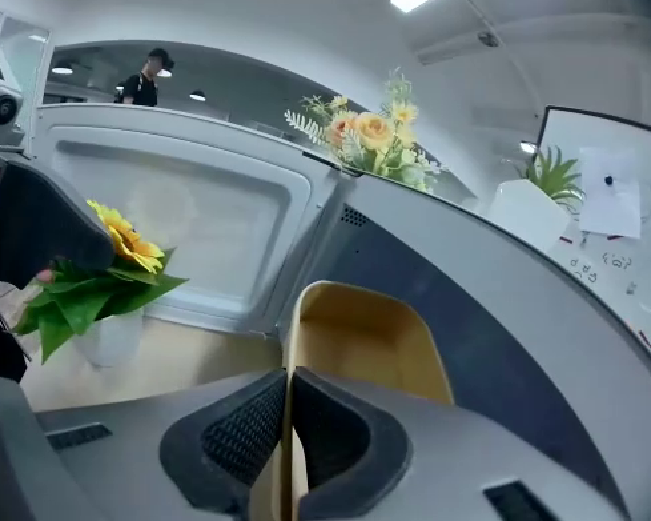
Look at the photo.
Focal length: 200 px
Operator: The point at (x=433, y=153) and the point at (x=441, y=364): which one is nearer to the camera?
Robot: The point at (x=441, y=364)
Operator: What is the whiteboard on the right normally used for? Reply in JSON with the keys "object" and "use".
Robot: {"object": "whiteboard", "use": "writing and drawing notes that can be wiped off"}
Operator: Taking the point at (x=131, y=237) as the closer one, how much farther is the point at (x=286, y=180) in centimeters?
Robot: 6.9 cm
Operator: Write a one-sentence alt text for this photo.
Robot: A gripper holds the edge of a tan tray beside an open microwave-like appliance, with flowers nearby.
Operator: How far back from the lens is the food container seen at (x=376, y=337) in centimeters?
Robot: 17.2 cm
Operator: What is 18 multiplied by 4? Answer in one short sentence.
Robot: 18 multiplied by 4 is 72.
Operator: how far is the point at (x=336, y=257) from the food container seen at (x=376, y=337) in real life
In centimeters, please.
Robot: 9.8 cm
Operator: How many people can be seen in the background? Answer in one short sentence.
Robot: There is one person in the background.
